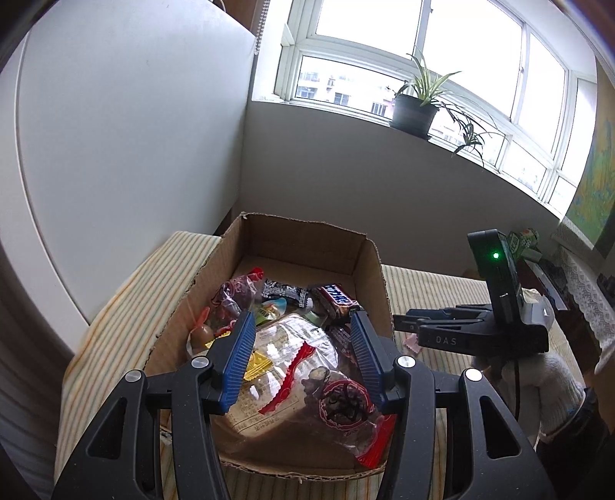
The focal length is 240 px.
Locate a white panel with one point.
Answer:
(115, 154)

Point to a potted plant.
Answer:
[417,108]

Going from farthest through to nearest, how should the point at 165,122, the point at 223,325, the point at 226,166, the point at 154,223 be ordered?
the point at 226,166 → the point at 154,223 → the point at 165,122 → the point at 223,325

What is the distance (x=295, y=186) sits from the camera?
69.2 centimetres

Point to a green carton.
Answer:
[525, 240]

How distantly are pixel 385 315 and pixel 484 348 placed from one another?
9.1 centimetres

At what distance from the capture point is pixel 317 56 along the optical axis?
969mm

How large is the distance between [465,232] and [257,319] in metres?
0.862

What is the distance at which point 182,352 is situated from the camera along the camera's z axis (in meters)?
0.157

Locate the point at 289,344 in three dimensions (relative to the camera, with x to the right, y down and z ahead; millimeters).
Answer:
(-11, 68, 173)

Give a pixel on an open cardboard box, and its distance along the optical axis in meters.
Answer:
[369,277], 0.255 meters

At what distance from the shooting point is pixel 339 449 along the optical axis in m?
0.140

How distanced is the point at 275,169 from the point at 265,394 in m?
0.635

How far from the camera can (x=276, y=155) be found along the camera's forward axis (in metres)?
0.639

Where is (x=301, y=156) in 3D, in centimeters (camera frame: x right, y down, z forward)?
(-0.4, -28.3, 63.7)

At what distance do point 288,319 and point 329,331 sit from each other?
37 millimetres

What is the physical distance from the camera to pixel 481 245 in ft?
0.474

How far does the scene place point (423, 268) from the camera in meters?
0.850

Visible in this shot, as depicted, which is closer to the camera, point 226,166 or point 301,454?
point 301,454

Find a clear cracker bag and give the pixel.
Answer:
(285, 346)

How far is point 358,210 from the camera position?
728mm

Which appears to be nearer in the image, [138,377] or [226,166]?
[138,377]
